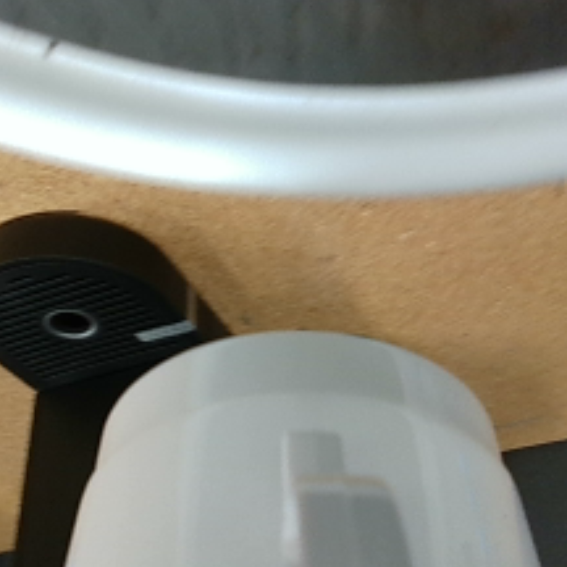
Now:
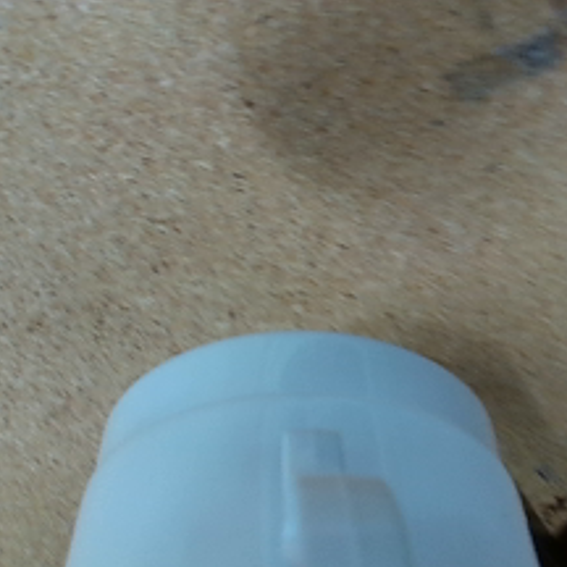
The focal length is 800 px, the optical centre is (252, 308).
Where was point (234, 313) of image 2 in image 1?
[4, 184]
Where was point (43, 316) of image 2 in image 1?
out of view
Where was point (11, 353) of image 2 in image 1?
out of view
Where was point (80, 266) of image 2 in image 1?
out of view
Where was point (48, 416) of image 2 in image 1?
out of view
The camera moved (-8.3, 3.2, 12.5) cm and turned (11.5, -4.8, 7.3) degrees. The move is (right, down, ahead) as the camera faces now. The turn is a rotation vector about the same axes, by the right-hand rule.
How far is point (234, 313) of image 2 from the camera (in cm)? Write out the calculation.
Same point in image 1: (4, 184)
Lens distortion: small
Without the rotation = (4, 184) rotated by (-11.5, 4.8, -7.3) degrees = (74, 373)
Disparity in x = 74 - 234 = -160 px
Pixels from centre = 74 - 252 = -178 px
Depth = (focal length * move right - pixels from centre * move ahead) / disparity = (800 * (-8.3) - (-178) * 12.5) / (-160) = (-6640 - (-2225)) / (-160) = -4415 / (-160) = 27.6 cm
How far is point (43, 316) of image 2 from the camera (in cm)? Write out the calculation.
Same point in image 1: out of view, so can't triangulate
Depth ~ 27.5 cm
